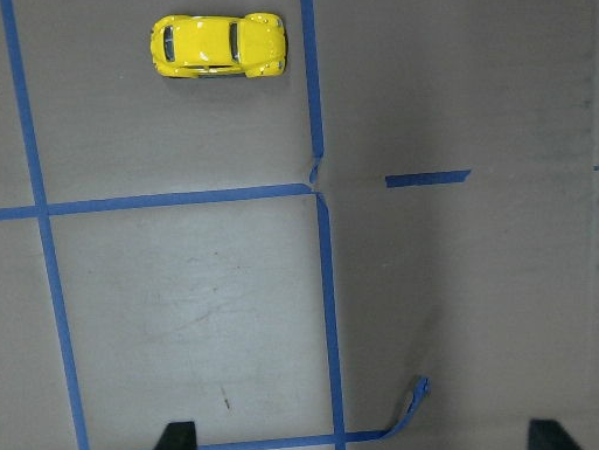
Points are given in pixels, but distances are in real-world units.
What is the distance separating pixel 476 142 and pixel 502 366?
211 millimetres

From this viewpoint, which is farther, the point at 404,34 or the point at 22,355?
the point at 22,355

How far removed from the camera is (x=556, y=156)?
46.1 cm

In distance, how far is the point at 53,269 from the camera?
48.8 centimetres

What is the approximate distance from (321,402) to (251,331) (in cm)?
9.6

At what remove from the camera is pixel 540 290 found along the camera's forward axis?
48.3cm

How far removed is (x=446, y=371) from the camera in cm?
50.0

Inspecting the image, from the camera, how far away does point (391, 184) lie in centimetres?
46.8

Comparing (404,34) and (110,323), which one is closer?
(404,34)

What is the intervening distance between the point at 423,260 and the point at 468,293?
0.176ft

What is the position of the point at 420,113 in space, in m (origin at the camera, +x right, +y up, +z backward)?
(0.104, 0.095, -0.457)

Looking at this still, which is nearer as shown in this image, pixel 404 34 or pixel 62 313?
pixel 404 34

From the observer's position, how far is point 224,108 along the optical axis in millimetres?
461

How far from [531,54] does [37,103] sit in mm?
416

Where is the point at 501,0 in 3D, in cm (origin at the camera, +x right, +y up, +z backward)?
(16.6, 18.5, -43.8)

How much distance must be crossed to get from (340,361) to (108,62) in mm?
330

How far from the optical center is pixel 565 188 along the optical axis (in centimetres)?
46.6

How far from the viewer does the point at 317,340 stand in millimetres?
496

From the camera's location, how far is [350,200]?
0.47 m

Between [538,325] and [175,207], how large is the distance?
34.7cm

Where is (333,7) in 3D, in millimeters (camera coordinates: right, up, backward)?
(28, 178, -444)
